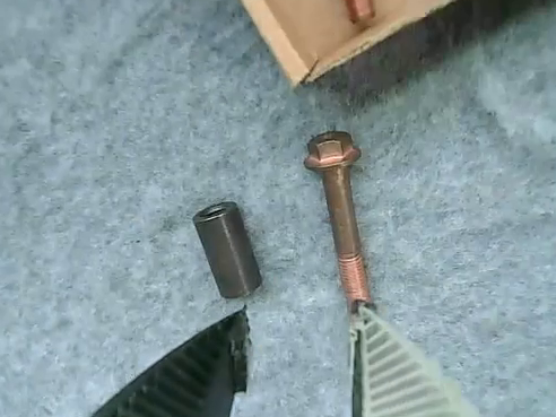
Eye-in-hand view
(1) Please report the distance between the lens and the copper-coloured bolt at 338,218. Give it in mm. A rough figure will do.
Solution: Roughly 186 millimetres
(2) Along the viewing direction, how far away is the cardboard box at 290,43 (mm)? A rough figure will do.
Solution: Roughly 141 millimetres
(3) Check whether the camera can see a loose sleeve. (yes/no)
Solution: Yes
